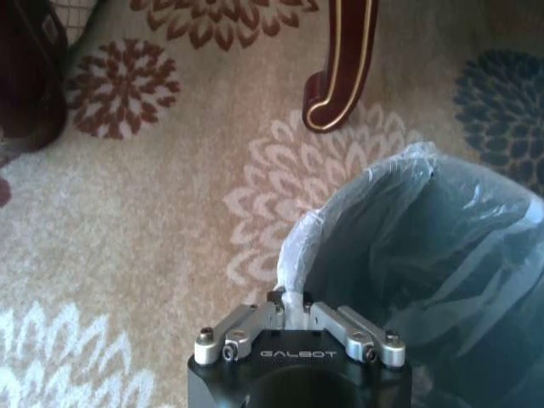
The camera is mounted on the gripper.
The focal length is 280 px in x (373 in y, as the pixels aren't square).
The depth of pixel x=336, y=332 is 147 mm.
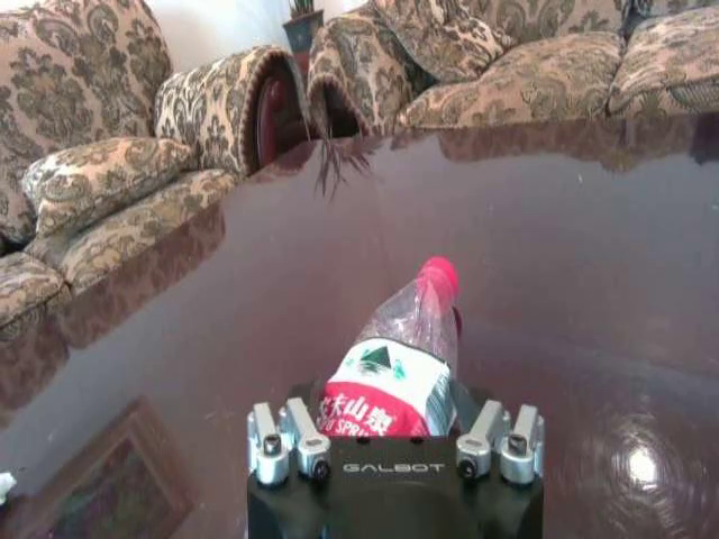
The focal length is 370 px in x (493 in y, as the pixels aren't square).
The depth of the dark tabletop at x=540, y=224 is 387 mm.
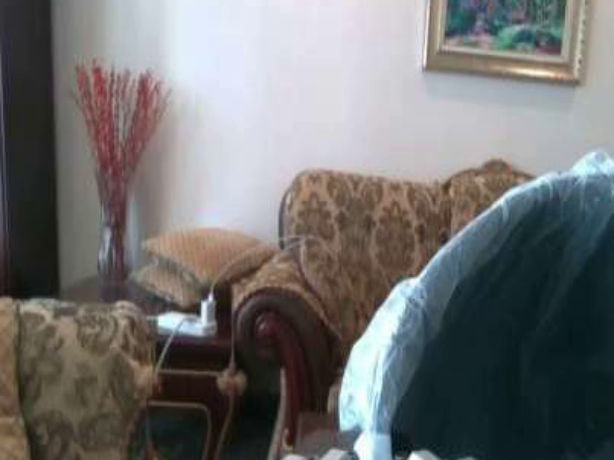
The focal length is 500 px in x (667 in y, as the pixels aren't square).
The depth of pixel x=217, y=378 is 1699 mm.
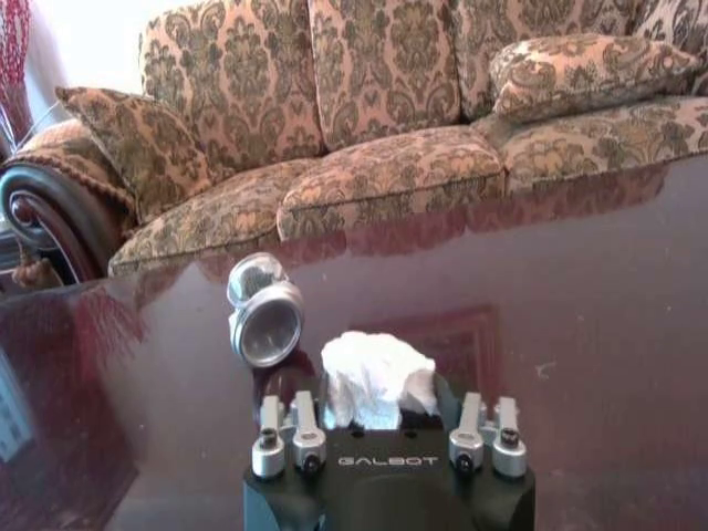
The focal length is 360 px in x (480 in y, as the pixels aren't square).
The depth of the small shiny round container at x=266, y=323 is 284 mm.
